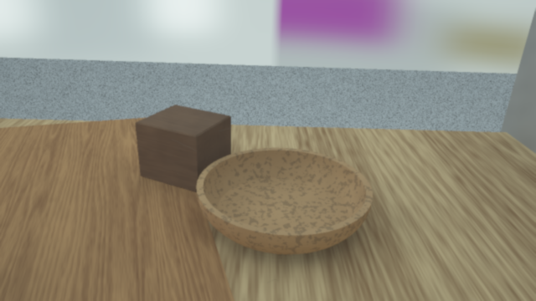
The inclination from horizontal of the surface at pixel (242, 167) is 66 degrees.
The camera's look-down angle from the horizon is 25 degrees.
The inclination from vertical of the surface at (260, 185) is 90 degrees.
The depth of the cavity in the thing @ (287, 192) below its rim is 2 cm.
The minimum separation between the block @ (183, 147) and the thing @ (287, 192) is 1 cm.
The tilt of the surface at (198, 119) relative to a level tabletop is 0 degrees.
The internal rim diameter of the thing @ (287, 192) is 12 cm.
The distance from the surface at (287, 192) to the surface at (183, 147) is 9 cm.
